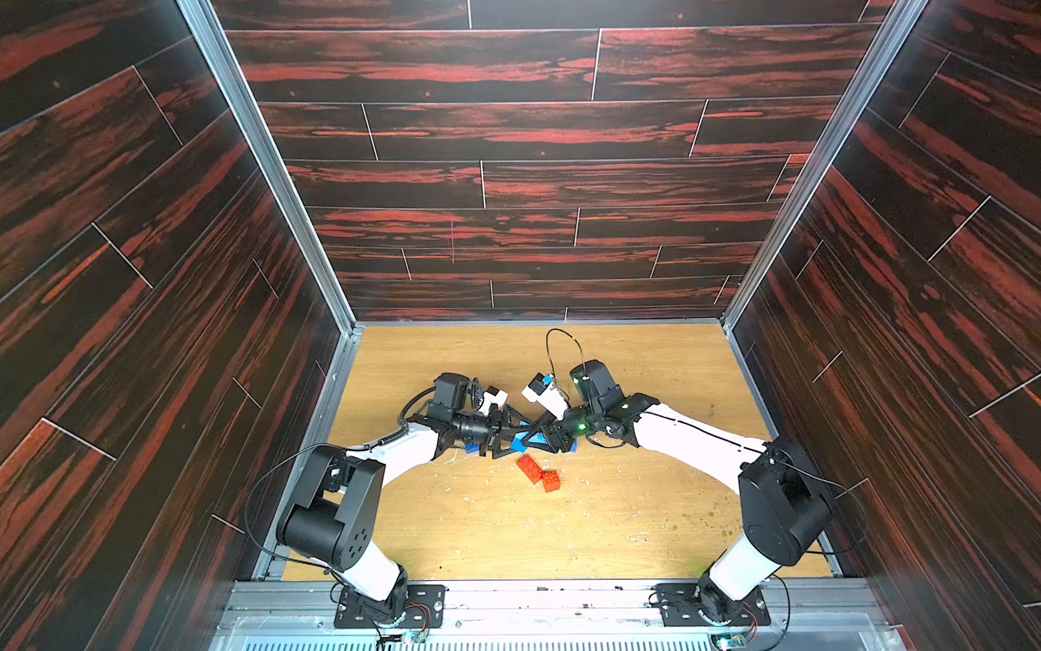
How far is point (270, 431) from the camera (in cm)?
89.6
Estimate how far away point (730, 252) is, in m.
1.063
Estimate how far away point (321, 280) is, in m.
1.098
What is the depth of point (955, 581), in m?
0.615
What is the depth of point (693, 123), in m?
0.807
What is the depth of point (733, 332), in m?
1.258
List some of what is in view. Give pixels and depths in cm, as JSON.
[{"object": "aluminium front rail", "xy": [480, 614], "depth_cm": 75.2}, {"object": "red 2x2 brick", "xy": [551, 481], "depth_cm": 87.3}]
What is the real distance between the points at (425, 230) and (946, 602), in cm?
121.3
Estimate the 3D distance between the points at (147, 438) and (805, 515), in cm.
90.7
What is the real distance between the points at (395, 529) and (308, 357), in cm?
50.7
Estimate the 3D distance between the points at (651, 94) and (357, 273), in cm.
83.3
